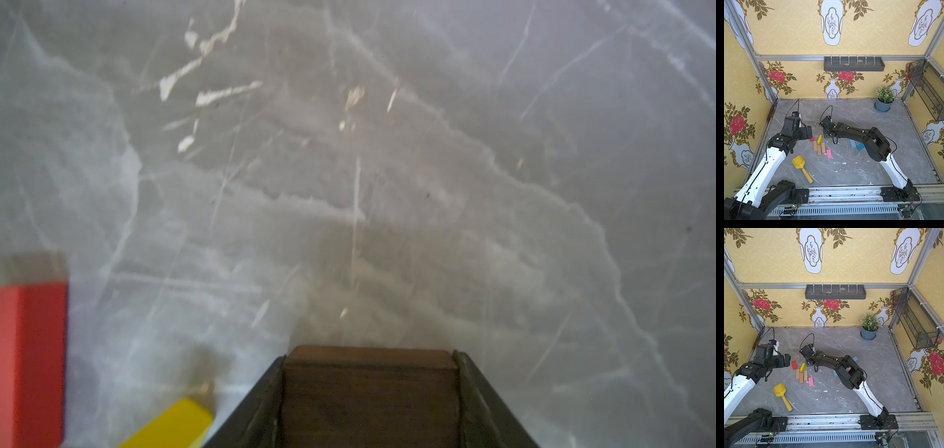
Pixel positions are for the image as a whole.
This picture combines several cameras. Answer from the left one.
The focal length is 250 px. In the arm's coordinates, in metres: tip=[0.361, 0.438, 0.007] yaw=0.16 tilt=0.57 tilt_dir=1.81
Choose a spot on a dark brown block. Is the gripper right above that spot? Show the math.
Dark brown block: at (370, 395)
Spot straight below the gripper: (366, 369)
Error right in the picture ≈ 0.002 m
Error up in the picture ≈ 0.001 m
Picture right, in the arm's axes = (cos(yaw), sin(yaw)) = (cos(0.16), sin(0.16)) = (0.987, 0.159)
Picture up, in the arm's axes = (-sin(yaw), cos(yaw)) = (-0.159, 0.987)
Move = error right × picture right + error up × picture up = 0.002 × (0.987, 0.159) + 0.001 × (-0.159, 0.987) = (0.002, 0.001) m
Goal = tip + move = (0.361, 0.438) + (0.002, 0.001) = (0.363, 0.439) m
Distance to move = √(0.002² + 0.001²) = 0.002 m
Lined up (within 0.02 m)? 0.002 < 0.02, so yes
